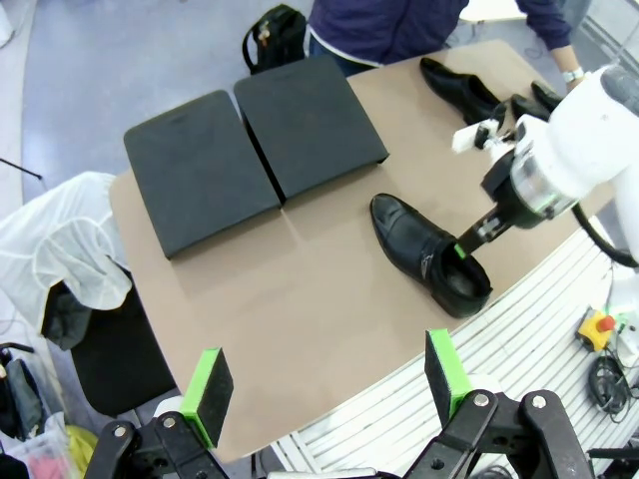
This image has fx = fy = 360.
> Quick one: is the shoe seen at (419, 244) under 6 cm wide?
no
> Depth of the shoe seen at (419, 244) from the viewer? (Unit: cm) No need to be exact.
I'd estimate 59 cm.
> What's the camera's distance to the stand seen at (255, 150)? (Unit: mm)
The stand seen at (255, 150) sits about 637 mm away.
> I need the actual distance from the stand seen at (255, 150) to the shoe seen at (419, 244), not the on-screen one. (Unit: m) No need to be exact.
Around 0.34 m, point to point.
